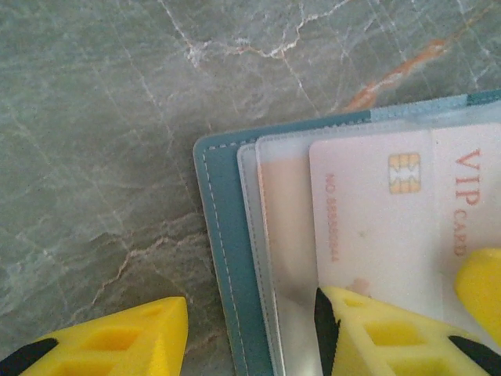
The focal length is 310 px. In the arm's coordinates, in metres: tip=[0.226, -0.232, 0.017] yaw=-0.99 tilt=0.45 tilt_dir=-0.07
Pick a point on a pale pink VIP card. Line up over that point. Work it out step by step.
Pale pink VIP card: pixel (408, 201)
Where the gripper would land: (248, 298)
Offset right in the picture ≈ 0.043 m
Offset up in the picture ≈ 0.031 m
Picture right, in the arm's axes = (cos(yaw), sin(yaw)) = (cos(-0.99), sin(-0.99)) = (0.549, -0.836)
Picture up, in the arm's axes = (-sin(yaw), cos(yaw)) = (0.836, 0.549)
Move = offset right * picture right + offset up * picture up = 0.043 * (0.549, -0.836) + 0.031 * (0.836, 0.549) = (0.050, -0.019) m
Goal = tip + move = (0.226, -0.232) + (0.050, -0.019) = (0.276, -0.251) m
Distance to move = sqrt(0.050^2 + (-0.019)^2) = 0.053 m
Already lined up (within 0.02 m)? 0.053 >= 0.02, so no
